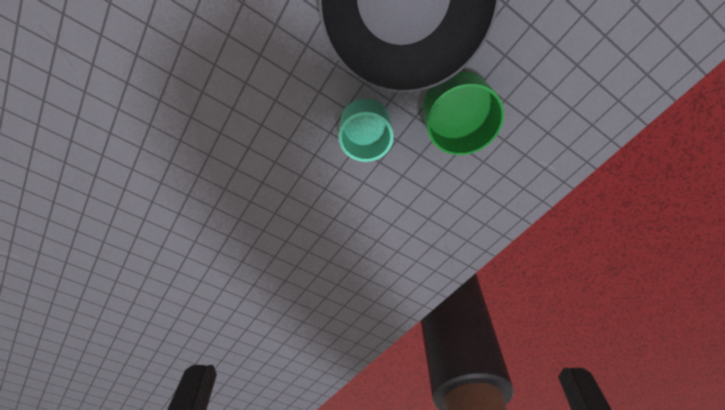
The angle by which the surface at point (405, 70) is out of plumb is 34 degrees.
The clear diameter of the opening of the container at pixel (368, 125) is 0.031 m.
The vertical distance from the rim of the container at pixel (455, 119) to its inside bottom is 0.020 m.
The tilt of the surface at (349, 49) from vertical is 31 degrees.
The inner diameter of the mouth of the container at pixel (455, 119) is 0.044 m.
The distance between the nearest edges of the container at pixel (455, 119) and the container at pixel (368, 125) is 0.021 m.
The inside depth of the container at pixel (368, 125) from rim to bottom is 0.019 m.
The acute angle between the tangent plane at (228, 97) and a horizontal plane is 0 degrees.
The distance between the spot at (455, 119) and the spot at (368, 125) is 0.058 m.
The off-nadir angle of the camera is 36 degrees.
